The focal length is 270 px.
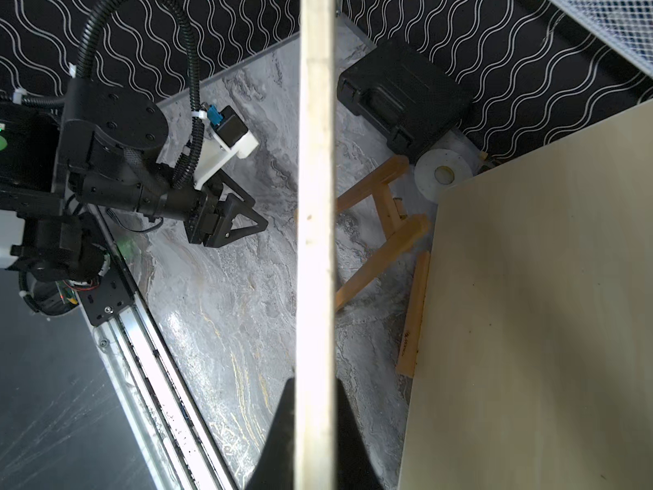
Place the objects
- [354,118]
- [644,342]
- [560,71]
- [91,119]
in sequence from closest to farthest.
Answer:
[91,119]
[644,342]
[560,71]
[354,118]

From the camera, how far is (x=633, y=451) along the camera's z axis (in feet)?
0.72

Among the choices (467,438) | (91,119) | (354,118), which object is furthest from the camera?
(354,118)

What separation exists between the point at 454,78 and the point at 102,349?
0.83 m

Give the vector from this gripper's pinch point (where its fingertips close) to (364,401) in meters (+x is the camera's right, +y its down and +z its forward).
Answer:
(0.064, 0.189, 0.359)

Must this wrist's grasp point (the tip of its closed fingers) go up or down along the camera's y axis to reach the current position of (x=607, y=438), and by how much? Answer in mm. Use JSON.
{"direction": "down", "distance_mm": 98}

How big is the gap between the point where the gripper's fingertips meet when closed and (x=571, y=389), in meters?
0.29

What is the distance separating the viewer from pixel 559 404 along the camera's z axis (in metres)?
0.27

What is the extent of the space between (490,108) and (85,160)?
68.1cm

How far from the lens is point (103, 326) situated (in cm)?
44.6

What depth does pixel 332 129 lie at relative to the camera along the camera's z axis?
6.8cm

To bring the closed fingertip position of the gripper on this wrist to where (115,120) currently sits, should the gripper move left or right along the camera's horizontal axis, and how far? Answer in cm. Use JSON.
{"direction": "left", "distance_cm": 17.0}

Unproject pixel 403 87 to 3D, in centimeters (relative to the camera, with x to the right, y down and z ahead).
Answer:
(16.1, -30.9, 57.4)

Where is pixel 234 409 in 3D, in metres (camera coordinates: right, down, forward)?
(-0.146, 0.242, 0.434)

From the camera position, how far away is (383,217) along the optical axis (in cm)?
32.9

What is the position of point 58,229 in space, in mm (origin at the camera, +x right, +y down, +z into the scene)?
(-372, -20, 369)

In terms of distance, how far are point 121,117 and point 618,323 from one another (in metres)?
0.46

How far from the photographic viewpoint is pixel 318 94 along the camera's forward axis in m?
0.07

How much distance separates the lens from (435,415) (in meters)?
0.37

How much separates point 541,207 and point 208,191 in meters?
0.41

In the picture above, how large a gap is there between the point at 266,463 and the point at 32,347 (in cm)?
59.8

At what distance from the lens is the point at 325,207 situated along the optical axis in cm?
6.6

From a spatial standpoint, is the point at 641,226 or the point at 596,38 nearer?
the point at 641,226

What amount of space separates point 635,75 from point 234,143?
22.48 inches

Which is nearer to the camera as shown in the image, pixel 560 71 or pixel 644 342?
pixel 644 342

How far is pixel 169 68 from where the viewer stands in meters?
0.60
